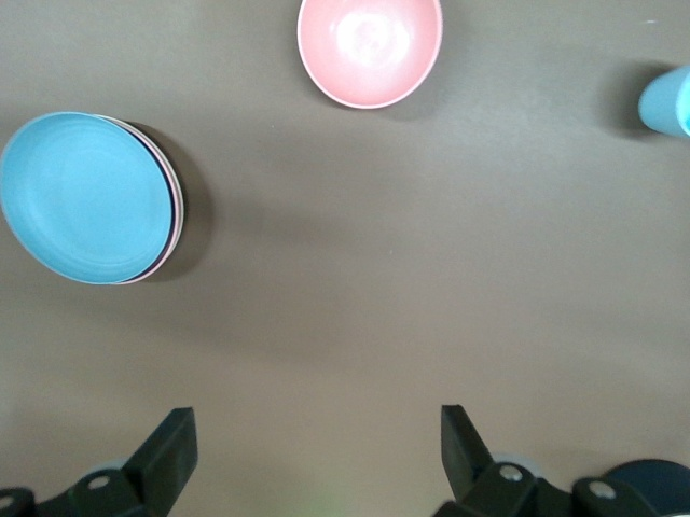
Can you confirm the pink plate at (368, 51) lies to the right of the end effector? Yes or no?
yes

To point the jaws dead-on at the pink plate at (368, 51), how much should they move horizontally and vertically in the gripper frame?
Shift 3.5 cm to the right and 24.6 cm up.

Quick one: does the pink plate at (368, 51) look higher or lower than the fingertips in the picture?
In the picture, the pink plate at (368, 51) appears higher than the fingertips.

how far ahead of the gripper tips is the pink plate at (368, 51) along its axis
The pink plate at (368, 51) is 30.1 cm ahead.

